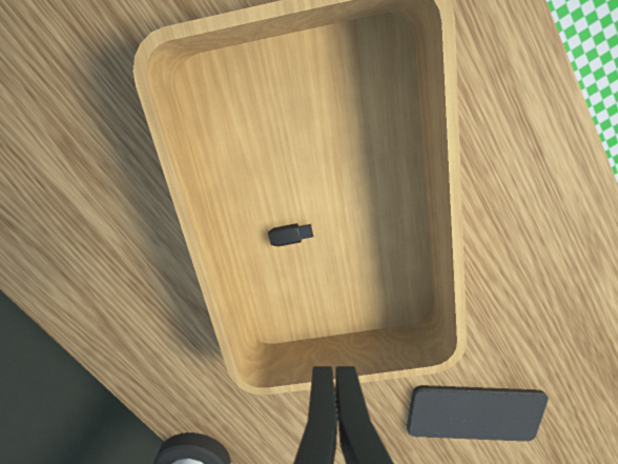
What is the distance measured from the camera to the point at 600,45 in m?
0.935

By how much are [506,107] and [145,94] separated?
277 millimetres

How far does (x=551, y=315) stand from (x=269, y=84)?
13.78 inches

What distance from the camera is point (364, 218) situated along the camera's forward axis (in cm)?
33.3

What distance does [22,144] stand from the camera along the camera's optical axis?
31.9cm

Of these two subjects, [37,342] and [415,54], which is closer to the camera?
[415,54]

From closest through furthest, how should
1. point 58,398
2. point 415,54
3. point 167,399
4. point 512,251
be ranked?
point 415,54, point 512,251, point 167,399, point 58,398

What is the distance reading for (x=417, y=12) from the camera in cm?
25.2

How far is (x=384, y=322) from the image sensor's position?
370mm

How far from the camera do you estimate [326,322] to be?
37.1 cm

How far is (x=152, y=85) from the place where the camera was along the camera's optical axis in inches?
9.70

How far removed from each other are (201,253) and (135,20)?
18.8 centimetres

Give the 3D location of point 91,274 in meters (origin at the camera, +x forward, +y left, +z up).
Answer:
(0.360, 0.217, -0.042)

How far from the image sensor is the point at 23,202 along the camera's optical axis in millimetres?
336

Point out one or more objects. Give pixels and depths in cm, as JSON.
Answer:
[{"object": "bin", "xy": [328, 158], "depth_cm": 31.5}, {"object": "phone", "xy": [476, 412], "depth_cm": 40.1}, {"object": "USB stick", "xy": [289, 235], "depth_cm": 33.0}]

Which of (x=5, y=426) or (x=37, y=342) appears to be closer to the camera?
(x=5, y=426)

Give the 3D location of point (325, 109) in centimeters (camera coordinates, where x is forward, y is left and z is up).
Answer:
(30.2, -1.3, 10.1)

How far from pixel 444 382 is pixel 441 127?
0.283m
